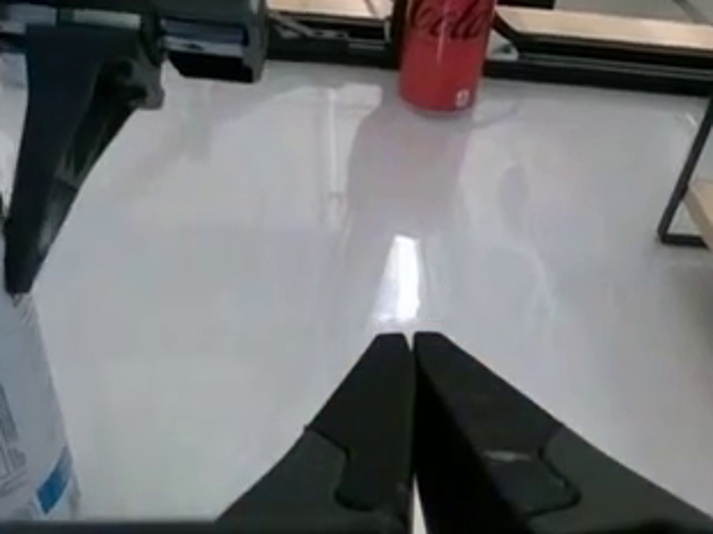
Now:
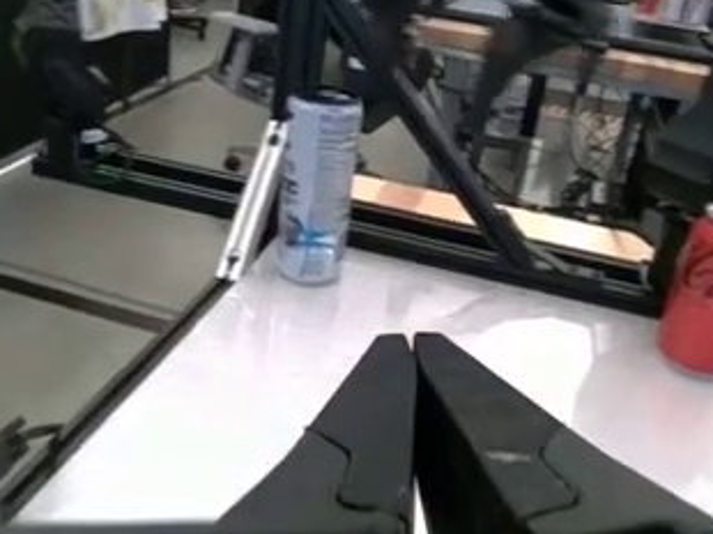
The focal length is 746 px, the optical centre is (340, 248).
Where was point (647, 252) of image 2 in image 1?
[389, 7]
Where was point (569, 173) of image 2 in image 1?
out of view
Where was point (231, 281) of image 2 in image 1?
out of view
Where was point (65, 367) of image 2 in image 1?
out of view
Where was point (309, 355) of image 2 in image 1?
hidden
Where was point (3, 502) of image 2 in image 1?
out of view
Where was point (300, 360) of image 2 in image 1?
hidden
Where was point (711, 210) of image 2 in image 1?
out of view
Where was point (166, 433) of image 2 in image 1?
out of view
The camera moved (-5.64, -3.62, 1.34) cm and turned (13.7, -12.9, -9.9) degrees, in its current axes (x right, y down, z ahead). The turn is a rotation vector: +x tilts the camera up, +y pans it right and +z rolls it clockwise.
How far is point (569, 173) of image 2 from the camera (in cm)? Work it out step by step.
In image 1: out of view, so can't triangulate
Depth ≈ 319.6 cm
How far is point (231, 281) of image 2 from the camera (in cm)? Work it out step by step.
In image 1: out of view, so can't triangulate
Depth ≈ 62.8 cm
